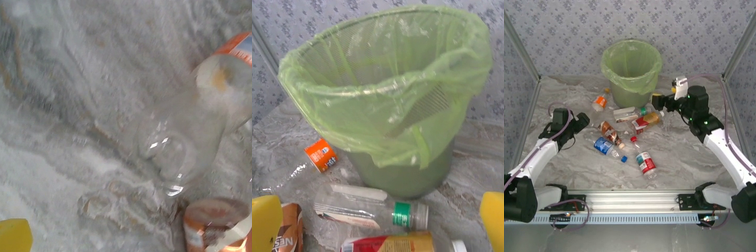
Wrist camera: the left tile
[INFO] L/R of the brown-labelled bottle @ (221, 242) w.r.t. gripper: Right
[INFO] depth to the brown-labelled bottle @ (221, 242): 0.180 m
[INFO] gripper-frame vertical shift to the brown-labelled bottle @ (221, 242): 0.075 m down
